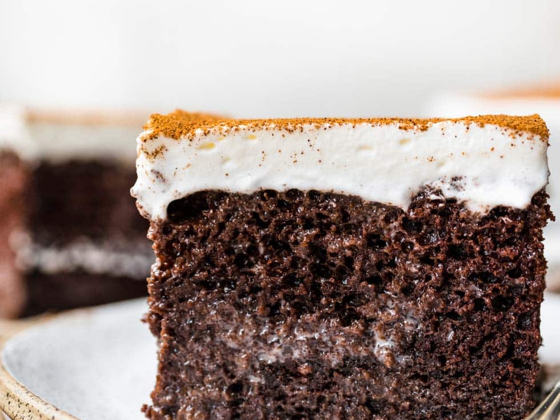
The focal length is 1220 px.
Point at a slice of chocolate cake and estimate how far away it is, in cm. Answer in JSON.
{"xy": [344, 276], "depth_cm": 22.4}
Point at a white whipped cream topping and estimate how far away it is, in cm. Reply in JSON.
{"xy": [347, 162], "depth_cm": 21.9}
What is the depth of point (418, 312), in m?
0.22
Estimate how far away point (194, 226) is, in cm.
22.5
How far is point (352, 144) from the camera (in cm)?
21.8
